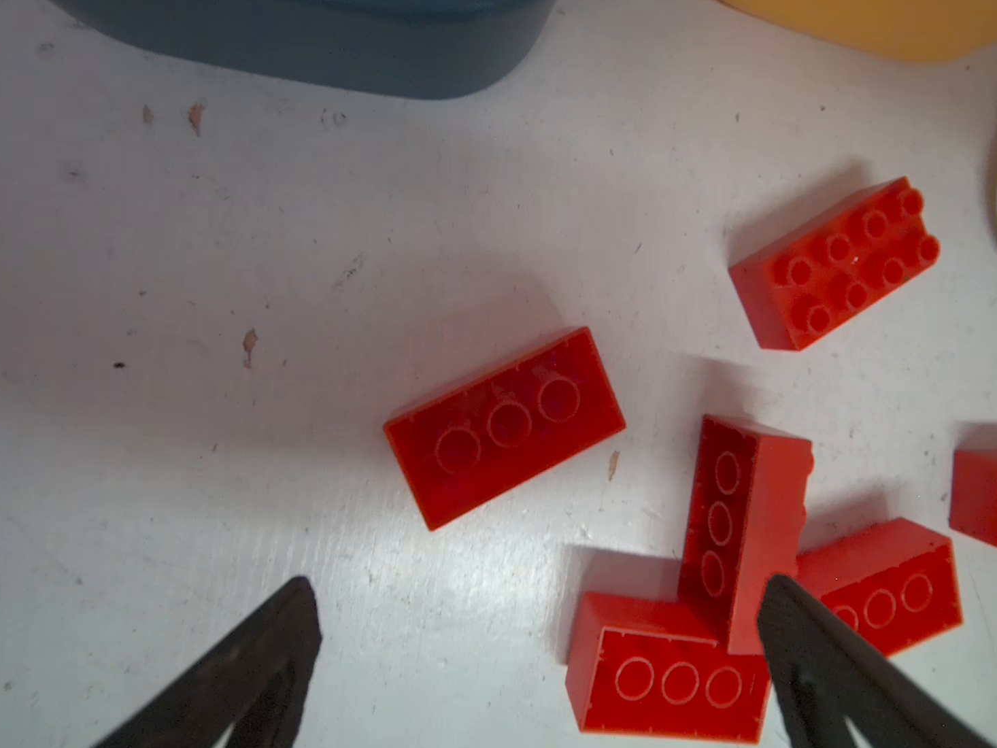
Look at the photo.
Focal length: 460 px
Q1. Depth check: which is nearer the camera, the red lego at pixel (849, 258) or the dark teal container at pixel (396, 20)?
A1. The dark teal container

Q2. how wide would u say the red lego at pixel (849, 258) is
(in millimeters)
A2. 33 mm

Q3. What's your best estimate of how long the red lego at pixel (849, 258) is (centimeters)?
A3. 6.7 cm

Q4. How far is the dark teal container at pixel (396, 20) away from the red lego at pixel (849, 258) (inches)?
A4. 5.8 in

